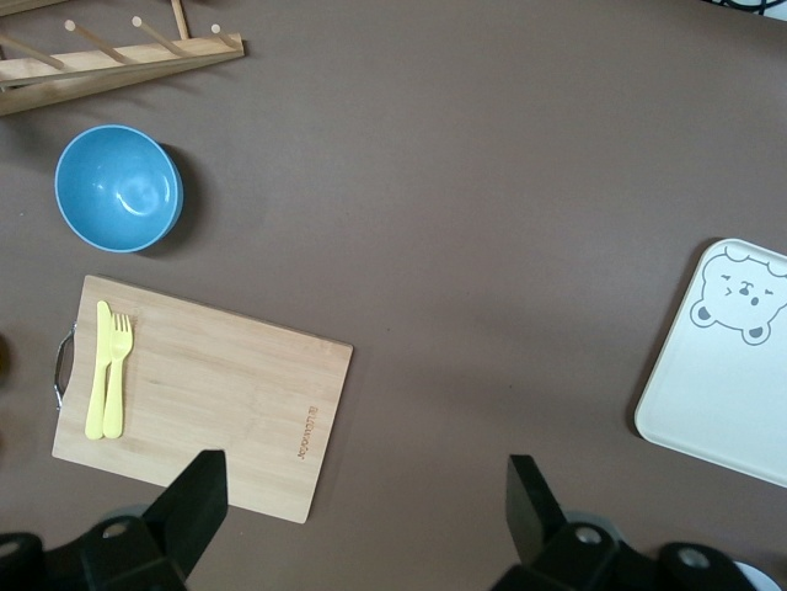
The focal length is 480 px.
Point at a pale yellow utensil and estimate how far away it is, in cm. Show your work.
Pixel: (121, 331)
Edges: (112, 438), (124, 315)
Span in pixels = √((124 − 112)² + (438 − 315)²) = 124 px
True span ≈ 15.4 cm
Depth = focal length × true span ÷ span in pixels = 480 × 15.4 ÷ 124 = 59.6 cm
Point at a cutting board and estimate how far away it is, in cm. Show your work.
Pixel: (244, 387)
Edges: (73, 365), (329, 435)
Span in pixels = √((329 − 73)² + (435 − 365)²) = 265 px
True span ≈ 32.4 cm
Depth = focal length × true span ÷ span in pixels = 480 × 32.4 ÷ 265 = 58.7 cm
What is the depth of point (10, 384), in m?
0.593
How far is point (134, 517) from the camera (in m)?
0.113
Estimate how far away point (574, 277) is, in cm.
57.5
